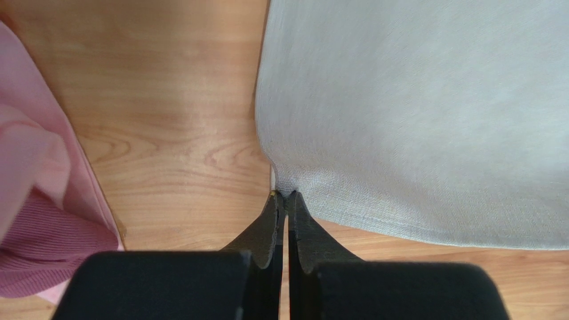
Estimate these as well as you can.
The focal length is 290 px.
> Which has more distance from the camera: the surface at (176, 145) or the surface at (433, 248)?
surface at (433, 248)
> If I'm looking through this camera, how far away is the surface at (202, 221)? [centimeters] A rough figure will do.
22
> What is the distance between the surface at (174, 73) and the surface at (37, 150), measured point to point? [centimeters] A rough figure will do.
8
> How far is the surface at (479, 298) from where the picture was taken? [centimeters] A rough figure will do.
3
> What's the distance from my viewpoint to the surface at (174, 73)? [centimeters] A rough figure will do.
18
